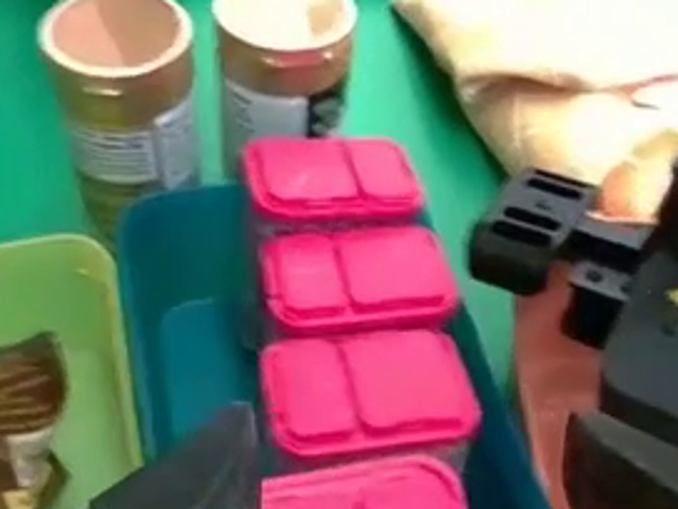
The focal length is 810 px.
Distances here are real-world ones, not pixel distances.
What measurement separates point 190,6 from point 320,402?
0.359 metres

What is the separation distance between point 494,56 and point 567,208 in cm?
16.7

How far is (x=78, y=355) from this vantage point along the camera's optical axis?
0.355 m

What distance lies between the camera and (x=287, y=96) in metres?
0.344

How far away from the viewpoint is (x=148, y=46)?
34.7 cm

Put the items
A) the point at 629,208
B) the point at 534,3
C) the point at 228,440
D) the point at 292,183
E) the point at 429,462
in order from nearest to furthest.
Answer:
1. the point at 228,440
2. the point at 429,462
3. the point at 292,183
4. the point at 629,208
5. the point at 534,3

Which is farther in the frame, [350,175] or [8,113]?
[8,113]

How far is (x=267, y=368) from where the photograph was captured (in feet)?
0.868

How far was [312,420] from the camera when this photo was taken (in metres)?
0.248

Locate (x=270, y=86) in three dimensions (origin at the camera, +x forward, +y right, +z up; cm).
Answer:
(34.2, -2.9, 7.0)

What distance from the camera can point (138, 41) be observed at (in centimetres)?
34.7

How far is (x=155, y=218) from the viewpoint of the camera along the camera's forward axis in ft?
1.101

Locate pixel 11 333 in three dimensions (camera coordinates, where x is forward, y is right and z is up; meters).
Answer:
(0.339, -0.138, -0.033)

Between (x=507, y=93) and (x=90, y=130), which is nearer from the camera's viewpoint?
(x=90, y=130)

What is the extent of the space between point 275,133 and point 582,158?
0.501 feet

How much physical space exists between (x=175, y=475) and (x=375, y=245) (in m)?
0.222

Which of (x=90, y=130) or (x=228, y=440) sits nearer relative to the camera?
(x=228, y=440)

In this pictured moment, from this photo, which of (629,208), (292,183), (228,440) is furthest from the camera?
(629,208)

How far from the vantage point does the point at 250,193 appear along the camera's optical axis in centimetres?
30.9

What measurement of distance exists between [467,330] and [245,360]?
0.111 m

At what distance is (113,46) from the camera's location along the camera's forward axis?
1.128 feet

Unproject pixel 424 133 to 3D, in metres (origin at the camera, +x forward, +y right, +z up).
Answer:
(0.471, 0.050, 0.069)

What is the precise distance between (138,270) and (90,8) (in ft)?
0.365
